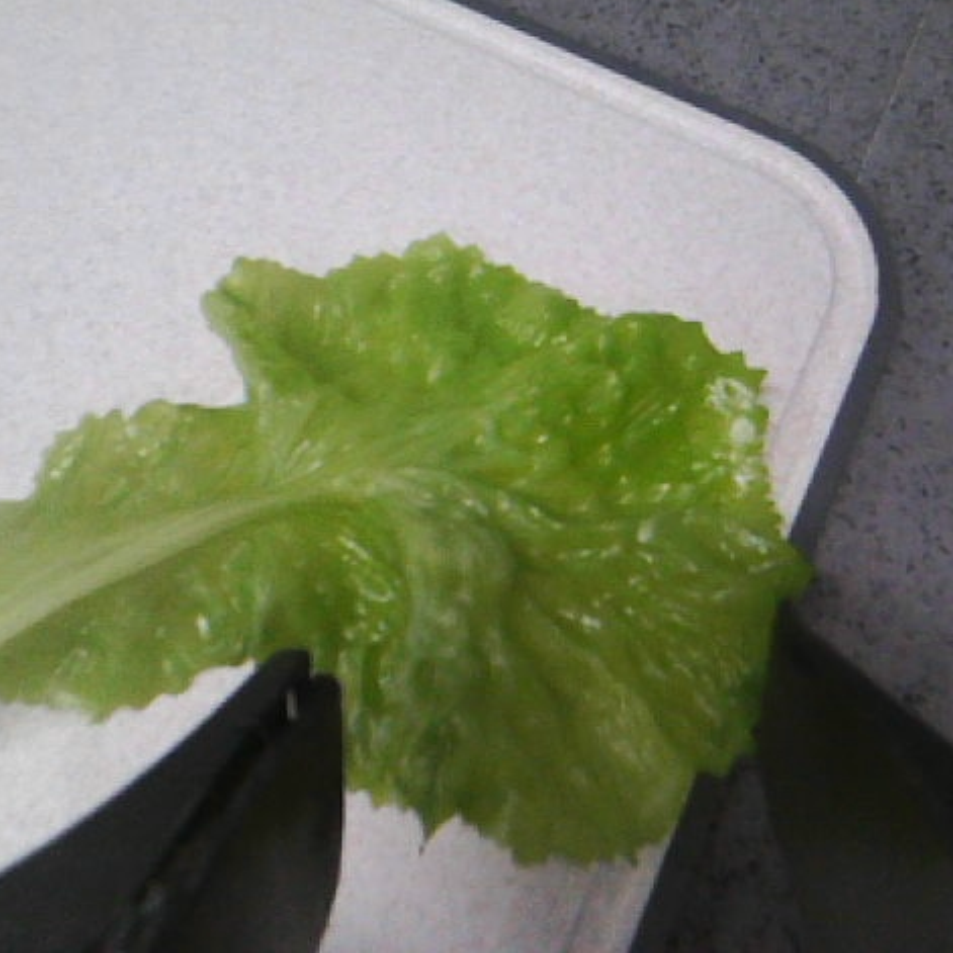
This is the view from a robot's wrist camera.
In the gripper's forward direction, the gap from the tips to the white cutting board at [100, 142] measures 5.4 inches.
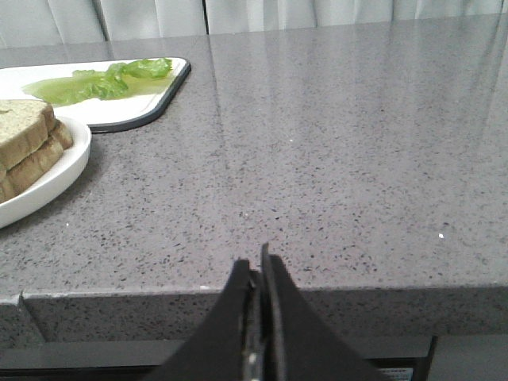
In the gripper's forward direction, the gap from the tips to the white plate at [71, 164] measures 6.4 inches.
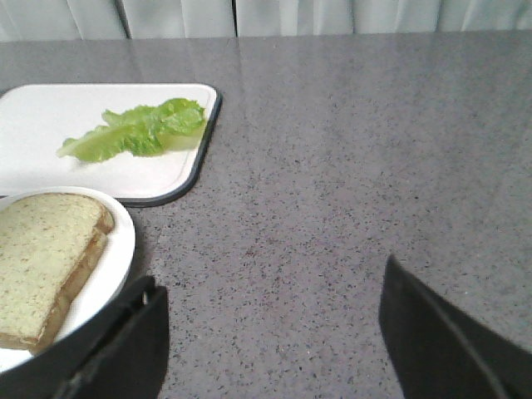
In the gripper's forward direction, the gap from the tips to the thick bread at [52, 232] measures 8.3 inches.
